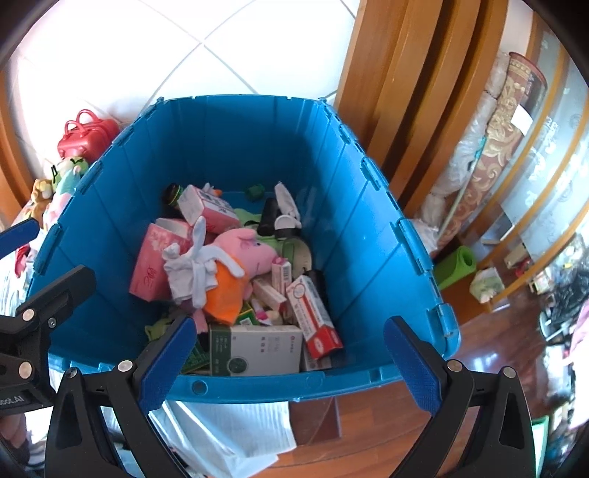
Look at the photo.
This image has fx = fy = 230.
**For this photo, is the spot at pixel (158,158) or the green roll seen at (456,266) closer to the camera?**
the spot at pixel (158,158)

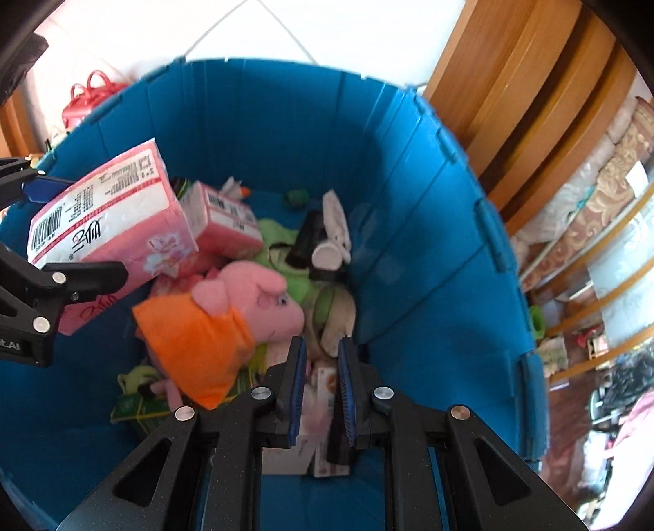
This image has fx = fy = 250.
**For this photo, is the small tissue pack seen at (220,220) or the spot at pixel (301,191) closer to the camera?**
the small tissue pack seen at (220,220)

